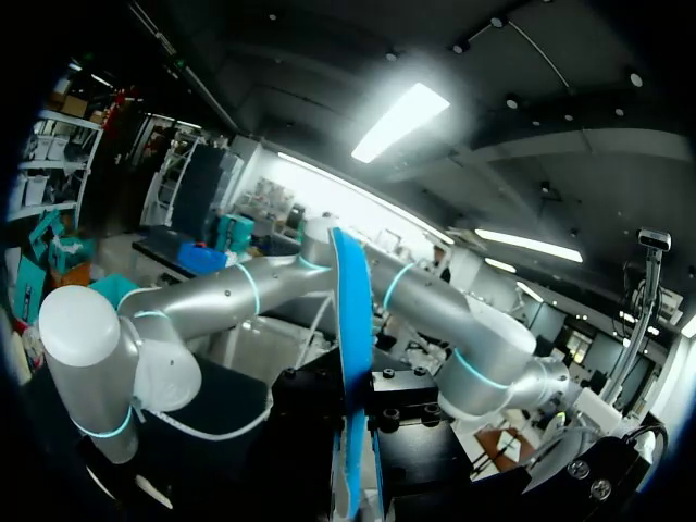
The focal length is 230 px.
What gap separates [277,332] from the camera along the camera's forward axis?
1.212 metres

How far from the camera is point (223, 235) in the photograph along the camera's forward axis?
5.640ft

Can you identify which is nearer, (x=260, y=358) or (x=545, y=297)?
(x=260, y=358)

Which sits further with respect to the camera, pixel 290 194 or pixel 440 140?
pixel 290 194

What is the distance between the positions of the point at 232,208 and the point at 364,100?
3646 mm

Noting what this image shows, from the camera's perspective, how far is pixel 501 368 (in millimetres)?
272

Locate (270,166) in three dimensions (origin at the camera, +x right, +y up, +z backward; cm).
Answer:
(-195.4, 233.3, -475.9)

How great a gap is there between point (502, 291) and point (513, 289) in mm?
384

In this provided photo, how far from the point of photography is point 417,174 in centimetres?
376.6

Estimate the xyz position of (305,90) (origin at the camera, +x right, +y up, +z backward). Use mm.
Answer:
(-805, 2892, -2899)

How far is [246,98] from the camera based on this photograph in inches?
135.16

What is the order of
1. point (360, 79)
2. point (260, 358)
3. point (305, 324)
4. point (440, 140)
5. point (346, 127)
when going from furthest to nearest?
point (346, 127), point (440, 140), point (360, 79), point (305, 324), point (260, 358)

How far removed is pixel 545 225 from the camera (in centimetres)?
280.6

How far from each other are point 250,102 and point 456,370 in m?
5.539

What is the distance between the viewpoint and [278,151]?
15.362 feet

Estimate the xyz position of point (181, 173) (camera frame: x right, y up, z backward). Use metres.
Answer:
(-2.855, 1.544, -2.764)

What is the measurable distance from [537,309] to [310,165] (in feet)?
21.550

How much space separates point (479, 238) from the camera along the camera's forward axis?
4.745 meters

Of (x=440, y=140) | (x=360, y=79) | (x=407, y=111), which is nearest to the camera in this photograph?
(x=407, y=111)

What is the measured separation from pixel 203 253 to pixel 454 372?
4.856ft

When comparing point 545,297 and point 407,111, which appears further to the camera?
point 545,297

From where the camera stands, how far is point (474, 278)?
5056 mm

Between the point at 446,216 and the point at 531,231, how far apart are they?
2.257 m
